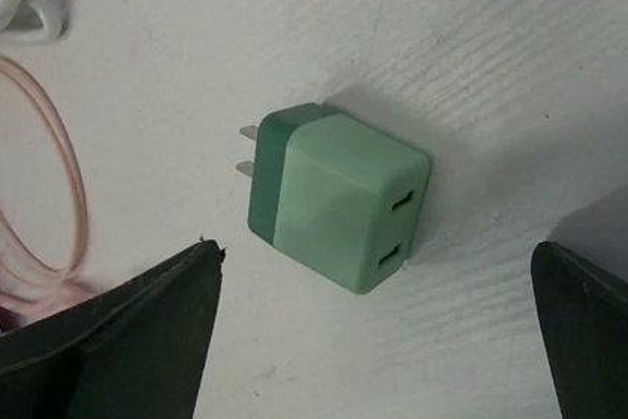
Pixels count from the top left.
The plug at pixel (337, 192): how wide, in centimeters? 5.1 centimetres
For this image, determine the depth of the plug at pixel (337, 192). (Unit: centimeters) 15.4 centimetres
